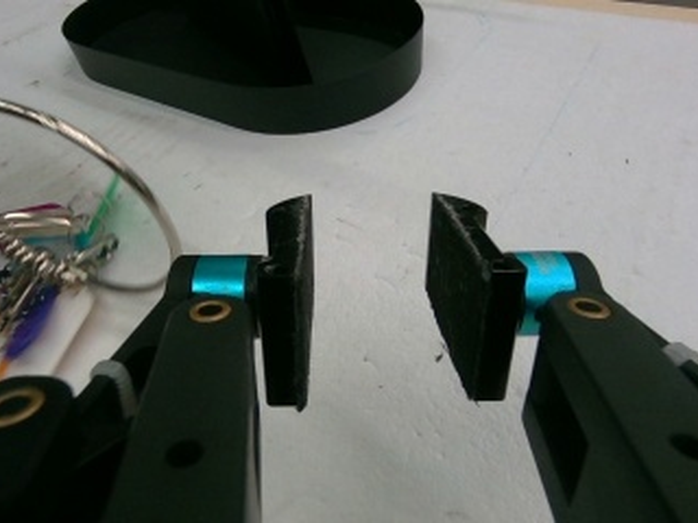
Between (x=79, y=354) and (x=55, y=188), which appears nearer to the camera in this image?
(x=79, y=354)

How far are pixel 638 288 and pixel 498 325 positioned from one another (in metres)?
0.133

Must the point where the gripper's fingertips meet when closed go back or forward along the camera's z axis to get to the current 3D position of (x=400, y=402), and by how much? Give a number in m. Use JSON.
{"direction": "forward", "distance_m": 0.050}

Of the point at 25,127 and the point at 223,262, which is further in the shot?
the point at 25,127

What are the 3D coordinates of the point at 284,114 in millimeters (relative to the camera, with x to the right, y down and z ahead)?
(-37, -83, 267)

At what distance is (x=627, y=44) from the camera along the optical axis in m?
0.310

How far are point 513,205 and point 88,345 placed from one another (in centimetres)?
19.5

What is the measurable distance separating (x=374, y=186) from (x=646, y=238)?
121 millimetres

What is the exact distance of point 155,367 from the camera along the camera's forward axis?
0.063 meters

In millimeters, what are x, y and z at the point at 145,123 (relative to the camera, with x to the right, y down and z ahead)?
(-133, -90, 304)

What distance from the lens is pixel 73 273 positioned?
200mm

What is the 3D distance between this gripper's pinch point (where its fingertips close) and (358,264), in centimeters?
9.3

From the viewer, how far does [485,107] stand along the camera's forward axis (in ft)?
0.907

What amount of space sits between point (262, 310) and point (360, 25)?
1.102 ft

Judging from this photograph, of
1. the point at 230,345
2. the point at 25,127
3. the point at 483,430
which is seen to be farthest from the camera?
the point at 25,127

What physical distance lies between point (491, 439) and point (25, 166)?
302 millimetres

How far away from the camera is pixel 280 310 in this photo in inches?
3.19

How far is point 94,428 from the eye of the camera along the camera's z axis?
63mm

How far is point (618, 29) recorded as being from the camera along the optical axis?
12.75 inches

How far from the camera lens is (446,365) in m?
0.170

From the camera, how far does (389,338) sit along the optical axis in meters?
0.179

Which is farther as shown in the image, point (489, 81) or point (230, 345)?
point (489, 81)

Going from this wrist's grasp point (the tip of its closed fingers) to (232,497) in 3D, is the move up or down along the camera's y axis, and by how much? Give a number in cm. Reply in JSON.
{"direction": "down", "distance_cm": 1.7}

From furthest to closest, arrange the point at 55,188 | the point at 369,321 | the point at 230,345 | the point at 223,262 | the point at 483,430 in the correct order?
the point at 55,188
the point at 369,321
the point at 483,430
the point at 223,262
the point at 230,345

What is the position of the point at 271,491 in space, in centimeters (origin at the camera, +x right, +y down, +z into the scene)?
(-2.4, 7.2, 14.7)

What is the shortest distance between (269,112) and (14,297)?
15.7 cm

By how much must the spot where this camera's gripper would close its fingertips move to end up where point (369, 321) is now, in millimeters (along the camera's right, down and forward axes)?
(3, 17, 73)
